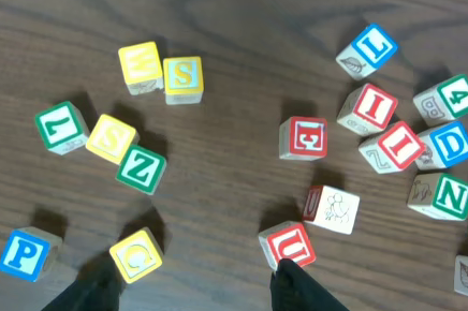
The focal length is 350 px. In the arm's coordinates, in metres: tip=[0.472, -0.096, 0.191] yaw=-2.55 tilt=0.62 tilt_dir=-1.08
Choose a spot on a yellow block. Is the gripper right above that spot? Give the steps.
Yellow block: at (136, 252)
Where the gripper would land: (174, 234)
Error right in the image ≈ -0.028 m
Error up in the image ≈ -0.011 m
Image right, in the arm's axes = (cos(yaw), sin(yaw)) = (cos(-2.55), sin(-2.55)) = (-0.830, -0.558)
Image up, in the arm's axes = (-sin(yaw), cos(yaw)) = (0.558, -0.830)
Move = error right * image right + error up * image up = -0.028 * (-0.830, -0.558) + (-0.011) * (0.558, -0.830) = (0.017, 0.025) m
New position = tip + move = (0.472, -0.096) + (0.017, 0.025) = (0.489, -0.071) m
Distance to move = sqrt(0.017^2 + 0.025^2) = 0.030 m
Lined up (within 0.02 m)? 0.030 >= 0.02, so no
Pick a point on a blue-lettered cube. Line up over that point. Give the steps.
Blue-lettered cube: at (451, 149)
Where the gripper would land: (174, 234)
Error right in the image ≈ 0.219 m
Error up in the image ≈ 0.070 m
Image right, in the arm's axes = (cos(yaw), sin(yaw)) = (cos(-2.55), sin(-2.55)) = (-0.830, -0.558)
Image up, in the arm's axes = (-sin(yaw), cos(yaw)) = (0.558, -0.830)
Move = error right * image right + error up * image up = 0.219 * (-0.830, -0.558) + 0.070 * (0.558, -0.830) = (-0.143, -0.180) m
New position = tip + move = (0.472, -0.096) + (-0.143, -0.180) = (0.329, -0.276) m
Distance to move = sqrt((-0.143)^2 + (-0.180)^2) = 0.230 m
Lined up already (within 0.02 m)? 0.230 >= 0.02, so no
